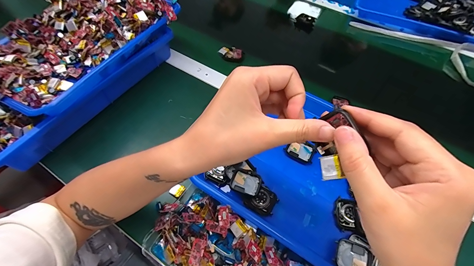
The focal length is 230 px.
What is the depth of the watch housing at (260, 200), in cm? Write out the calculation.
Endpoints: (244, 196), (271, 213)
Actual size ≈ 4.5 cm
Apparent size = √((271 - 244)² + (213 - 196)²) = 32 px
Depth = focal length · actual size / apparent size = 230 · 4.5 / 32 = 32.3 cm
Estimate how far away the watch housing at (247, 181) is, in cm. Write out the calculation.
Endpoints: (232, 176), (260, 187)
Actual size ≈ 4.3 cm
Apparent size = √((260 - 232)² + (187 - 176)²) = 30 px
Depth = focal length · actual size / apparent size = 230 · 4.3 / 30 = 33.0 cm
